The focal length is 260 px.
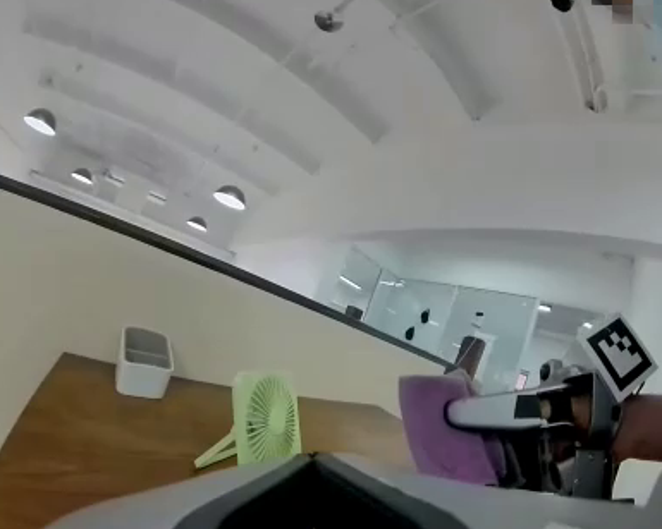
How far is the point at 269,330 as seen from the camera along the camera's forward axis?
24.76 inches

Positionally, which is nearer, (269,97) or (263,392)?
(263,392)

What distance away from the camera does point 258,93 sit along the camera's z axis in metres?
3.409

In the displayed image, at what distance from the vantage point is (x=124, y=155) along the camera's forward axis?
465.2 centimetres

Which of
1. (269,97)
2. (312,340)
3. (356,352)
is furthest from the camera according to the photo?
(269,97)

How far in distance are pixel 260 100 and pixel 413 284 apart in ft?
12.752

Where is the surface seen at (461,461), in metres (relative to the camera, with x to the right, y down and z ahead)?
(0.106, 0.147, 0.153)

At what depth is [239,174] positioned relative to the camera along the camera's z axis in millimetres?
4928

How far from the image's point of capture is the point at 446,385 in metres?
0.200

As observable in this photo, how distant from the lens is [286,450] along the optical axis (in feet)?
0.883

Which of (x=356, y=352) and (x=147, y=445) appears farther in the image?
(x=356, y=352)

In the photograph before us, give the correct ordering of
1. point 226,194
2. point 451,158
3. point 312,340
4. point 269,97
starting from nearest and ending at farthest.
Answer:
1. point 312,340
2. point 451,158
3. point 269,97
4. point 226,194

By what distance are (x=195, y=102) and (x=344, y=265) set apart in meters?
3.503

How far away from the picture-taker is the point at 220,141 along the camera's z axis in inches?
170.57

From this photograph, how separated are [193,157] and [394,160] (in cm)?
374.5

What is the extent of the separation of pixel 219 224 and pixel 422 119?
482.4cm

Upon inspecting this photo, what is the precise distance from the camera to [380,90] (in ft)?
9.814

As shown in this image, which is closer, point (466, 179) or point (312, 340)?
point (312, 340)

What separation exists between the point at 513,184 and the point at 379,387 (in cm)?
228.9

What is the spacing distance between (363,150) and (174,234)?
4.462 meters

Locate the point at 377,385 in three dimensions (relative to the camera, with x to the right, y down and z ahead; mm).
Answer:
(187, 462, 918)

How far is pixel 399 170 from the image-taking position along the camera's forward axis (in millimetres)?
3320

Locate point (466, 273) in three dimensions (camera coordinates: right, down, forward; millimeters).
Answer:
(2175, 83, 3966)
